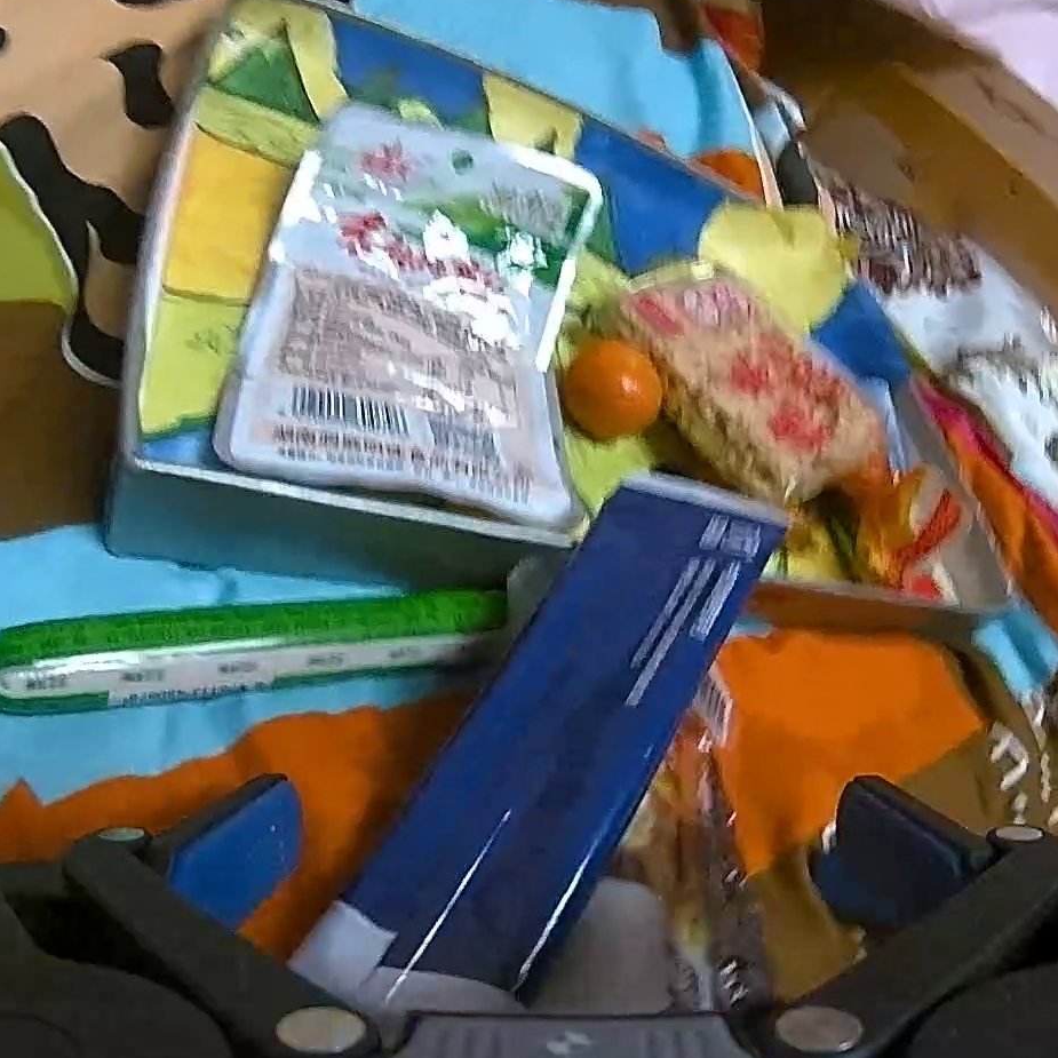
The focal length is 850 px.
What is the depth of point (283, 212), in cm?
23.1
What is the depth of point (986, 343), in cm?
46.8
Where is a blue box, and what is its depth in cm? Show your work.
Location: (566, 734)
Endpoints: (477, 702), (636, 811)
Apparent size = √((636 - 477)² + (811 - 702)²) = 193 px
True size ≈ 3.6 cm
Distance from the camera = focal length · true size / apparent size = 850 · 3.6 / 193 = 15.9 cm
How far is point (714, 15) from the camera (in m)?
0.544
